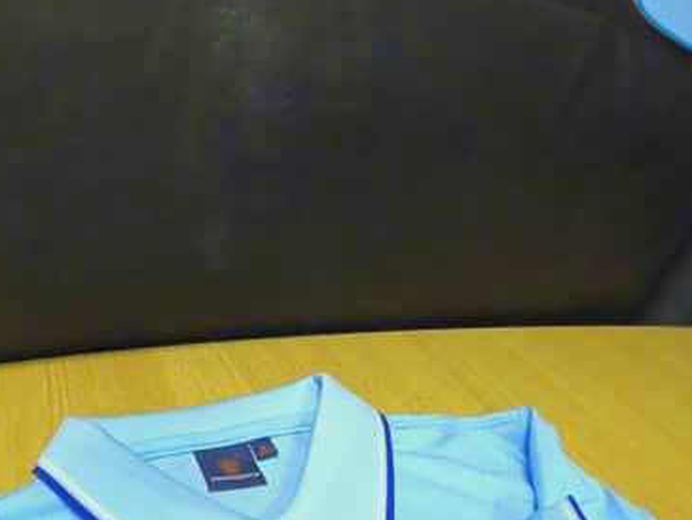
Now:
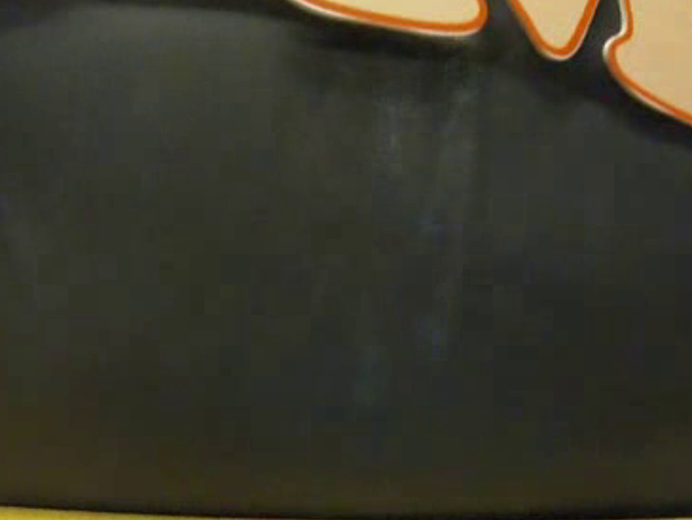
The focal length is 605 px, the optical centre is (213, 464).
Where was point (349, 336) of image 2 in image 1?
[88, 159]
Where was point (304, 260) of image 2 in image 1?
[29, 92]
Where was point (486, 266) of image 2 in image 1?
[229, 73]
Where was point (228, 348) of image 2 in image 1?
out of view
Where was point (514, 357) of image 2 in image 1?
[277, 162]
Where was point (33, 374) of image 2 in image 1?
out of view
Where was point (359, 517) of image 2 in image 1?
[141, 346]
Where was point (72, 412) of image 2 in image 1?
out of view
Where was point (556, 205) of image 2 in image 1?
[305, 10]
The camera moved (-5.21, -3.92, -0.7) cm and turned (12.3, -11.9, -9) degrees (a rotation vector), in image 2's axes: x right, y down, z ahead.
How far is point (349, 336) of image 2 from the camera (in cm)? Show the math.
In image 1: (88, 159)
Lens distortion: too large to triangulate
Estimated depth ~ 30.5 cm
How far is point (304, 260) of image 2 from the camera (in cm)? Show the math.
In image 1: (29, 92)
Lens distortion: too large to triangulate
Estimated depth ~ 28.4 cm
